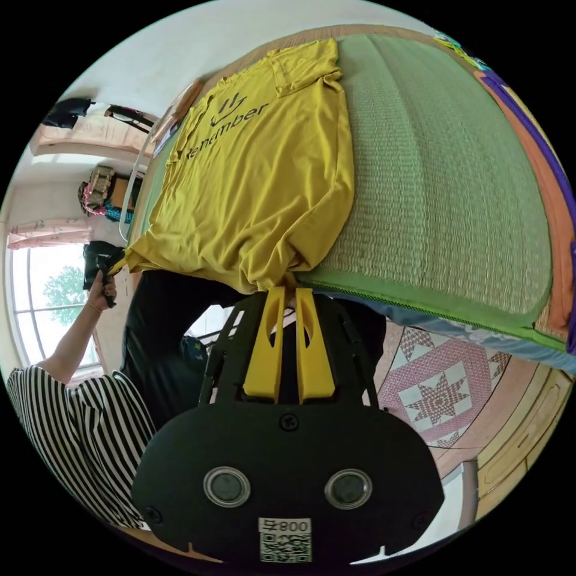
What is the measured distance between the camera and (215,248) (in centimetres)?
23.3

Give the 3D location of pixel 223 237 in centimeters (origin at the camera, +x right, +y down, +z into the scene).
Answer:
(-9.7, -8.1, 22.4)

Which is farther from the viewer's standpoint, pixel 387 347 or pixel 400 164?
pixel 387 347

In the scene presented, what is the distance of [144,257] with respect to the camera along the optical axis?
0.37 m

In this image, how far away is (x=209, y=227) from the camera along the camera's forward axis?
25.2 cm

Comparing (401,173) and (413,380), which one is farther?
(413,380)

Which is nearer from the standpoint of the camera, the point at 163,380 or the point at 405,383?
the point at 163,380

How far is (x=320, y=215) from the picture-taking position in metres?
0.16

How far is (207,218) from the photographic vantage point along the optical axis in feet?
0.84

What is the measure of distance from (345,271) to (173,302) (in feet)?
1.46

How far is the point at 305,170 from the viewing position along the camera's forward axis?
6.92 inches

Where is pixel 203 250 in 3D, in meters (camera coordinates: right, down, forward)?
(-0.143, -0.070, 0.250)

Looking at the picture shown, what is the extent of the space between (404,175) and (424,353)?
0.75 meters

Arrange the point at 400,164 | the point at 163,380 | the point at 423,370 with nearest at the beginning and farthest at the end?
the point at 400,164 → the point at 163,380 → the point at 423,370

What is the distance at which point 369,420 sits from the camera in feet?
0.14

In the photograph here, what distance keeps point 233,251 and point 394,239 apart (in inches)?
7.48

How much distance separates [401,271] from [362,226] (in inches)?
2.33

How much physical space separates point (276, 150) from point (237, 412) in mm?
282

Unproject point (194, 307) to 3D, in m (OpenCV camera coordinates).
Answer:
(-0.285, 0.042, 0.447)

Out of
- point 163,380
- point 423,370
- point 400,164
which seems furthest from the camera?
point 423,370

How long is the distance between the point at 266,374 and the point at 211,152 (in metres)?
0.43

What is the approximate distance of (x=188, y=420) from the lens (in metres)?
0.04

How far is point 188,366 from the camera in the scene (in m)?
0.30
